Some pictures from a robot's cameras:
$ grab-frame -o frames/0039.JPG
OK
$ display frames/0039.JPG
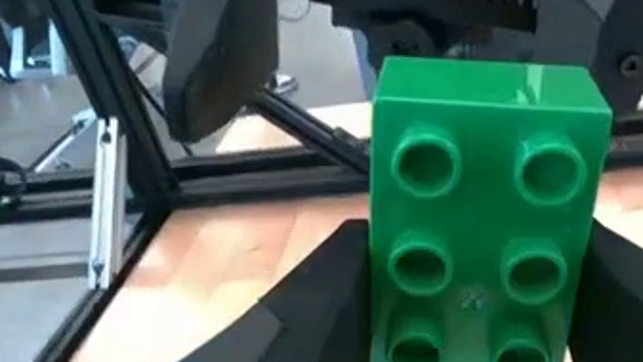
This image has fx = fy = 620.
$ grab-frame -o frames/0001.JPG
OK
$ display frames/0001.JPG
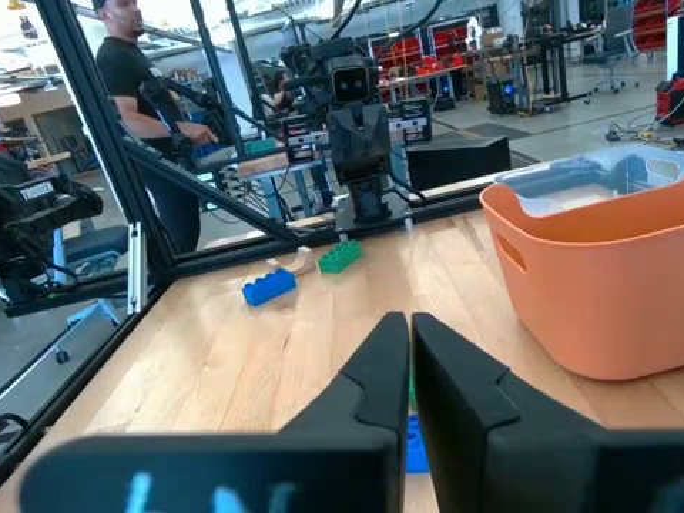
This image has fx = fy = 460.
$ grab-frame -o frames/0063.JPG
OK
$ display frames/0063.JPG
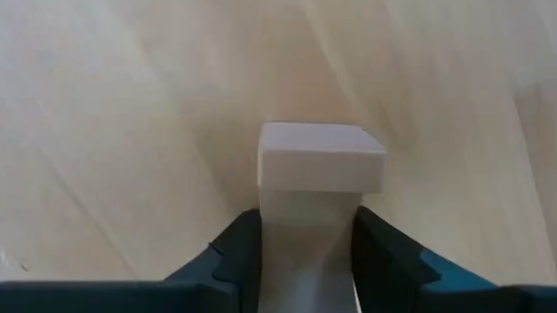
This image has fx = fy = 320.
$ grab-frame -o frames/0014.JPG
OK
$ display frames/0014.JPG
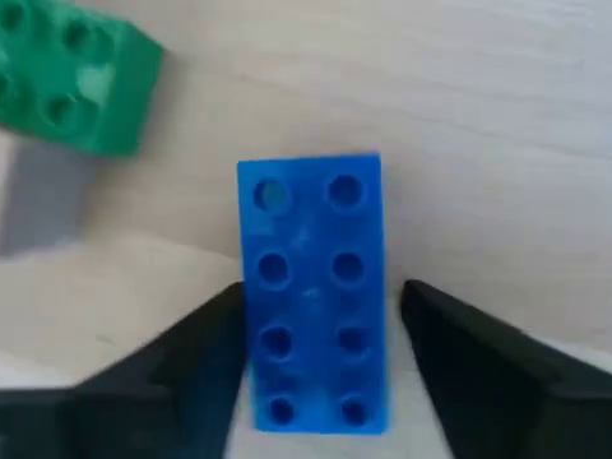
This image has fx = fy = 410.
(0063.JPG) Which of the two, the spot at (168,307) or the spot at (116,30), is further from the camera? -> I'd go with the spot at (116,30).
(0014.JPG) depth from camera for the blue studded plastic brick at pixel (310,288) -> Roughly 3.7 inches.
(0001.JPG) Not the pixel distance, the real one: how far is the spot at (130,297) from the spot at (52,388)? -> Roughly 7.6 inches.
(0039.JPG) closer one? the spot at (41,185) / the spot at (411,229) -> The spot at (411,229) sits closer.
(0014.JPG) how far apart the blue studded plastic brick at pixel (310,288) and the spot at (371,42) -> Approximately 2.5 inches.
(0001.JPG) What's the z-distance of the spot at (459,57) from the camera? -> That's 209.1 inches.
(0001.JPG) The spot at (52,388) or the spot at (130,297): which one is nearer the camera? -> The spot at (52,388) is nearer.
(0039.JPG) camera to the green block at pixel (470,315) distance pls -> Estimated at 3.5 inches.
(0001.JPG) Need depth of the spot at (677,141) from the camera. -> It's about 130.3 inches away.
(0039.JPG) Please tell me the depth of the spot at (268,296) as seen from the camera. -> 3.0 inches.
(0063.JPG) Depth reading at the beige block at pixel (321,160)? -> 3.4 inches, roughly.
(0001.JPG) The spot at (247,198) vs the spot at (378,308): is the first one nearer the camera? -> No
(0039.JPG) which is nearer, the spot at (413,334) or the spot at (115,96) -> The nearer one is the spot at (413,334).
